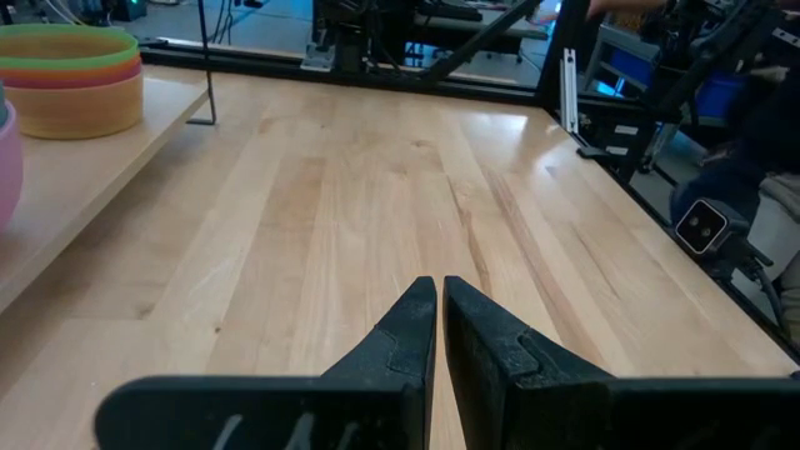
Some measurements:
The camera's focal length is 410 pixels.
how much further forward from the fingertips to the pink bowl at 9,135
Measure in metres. About 0.115 m along the axis.
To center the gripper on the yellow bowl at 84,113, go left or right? Hmm, left.
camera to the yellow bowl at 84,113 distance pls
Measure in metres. Depth: 0.324 m.
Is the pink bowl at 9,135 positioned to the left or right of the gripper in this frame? The pink bowl at 9,135? left.
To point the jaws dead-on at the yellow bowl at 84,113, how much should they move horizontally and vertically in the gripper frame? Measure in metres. Shift 0.270 m left and 0.033 m up.
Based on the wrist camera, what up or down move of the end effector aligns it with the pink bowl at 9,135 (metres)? A correction of 0.030 m up.
